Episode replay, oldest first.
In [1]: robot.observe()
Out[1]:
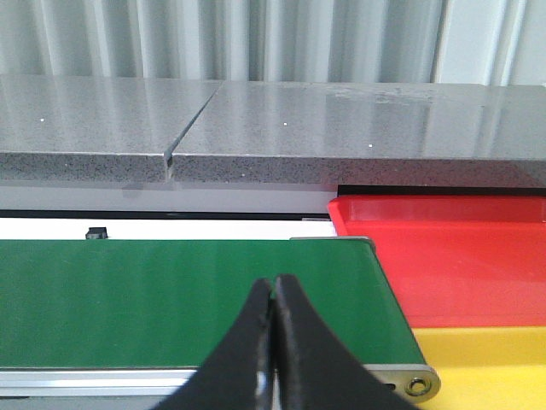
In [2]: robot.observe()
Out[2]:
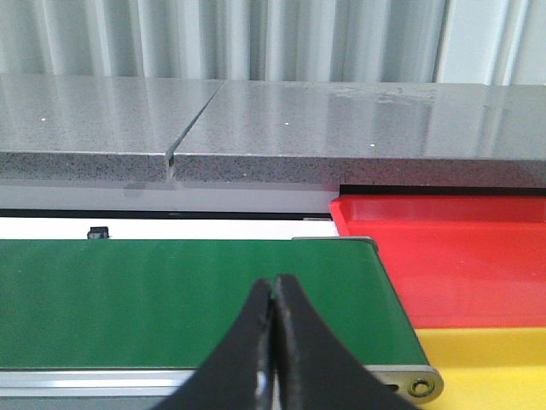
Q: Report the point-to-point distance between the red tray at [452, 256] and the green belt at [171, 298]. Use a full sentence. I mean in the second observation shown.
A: In the real scene, the red tray at [452, 256] and the green belt at [171, 298] are separated by 330 millimetres, point to point.
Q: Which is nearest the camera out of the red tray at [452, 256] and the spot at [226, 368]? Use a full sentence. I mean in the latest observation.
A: Comparing the red tray at [452, 256] and the spot at [226, 368], the smaller distance from the camera belongs to the spot at [226, 368].
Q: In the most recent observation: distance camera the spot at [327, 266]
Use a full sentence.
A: By my estimate, the spot at [327, 266] is 336 millimetres from the camera.
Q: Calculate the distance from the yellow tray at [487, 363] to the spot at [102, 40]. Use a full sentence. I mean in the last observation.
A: Between the yellow tray at [487, 363] and the spot at [102, 40], the distance is 977 millimetres.
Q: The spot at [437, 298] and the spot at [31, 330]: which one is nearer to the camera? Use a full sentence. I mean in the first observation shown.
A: Of the spot at [437, 298] and the spot at [31, 330], nearest the camera position is the spot at [31, 330].
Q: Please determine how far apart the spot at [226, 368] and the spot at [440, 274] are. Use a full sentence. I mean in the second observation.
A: The direct distance between the spot at [226, 368] and the spot at [440, 274] works out to 420 millimetres.
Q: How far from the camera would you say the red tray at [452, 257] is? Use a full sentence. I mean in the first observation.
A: The z-distance from the camera to the red tray at [452, 257] is 481 millimetres.
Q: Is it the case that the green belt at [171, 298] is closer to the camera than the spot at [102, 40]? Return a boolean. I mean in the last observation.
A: True
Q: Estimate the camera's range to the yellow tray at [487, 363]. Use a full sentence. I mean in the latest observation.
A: Seen from the camera, the yellow tray at [487, 363] lies at a depth of 324 millimetres.
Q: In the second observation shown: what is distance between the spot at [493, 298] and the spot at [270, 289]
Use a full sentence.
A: From the spot at [493, 298] to the spot at [270, 289] it is 384 millimetres.
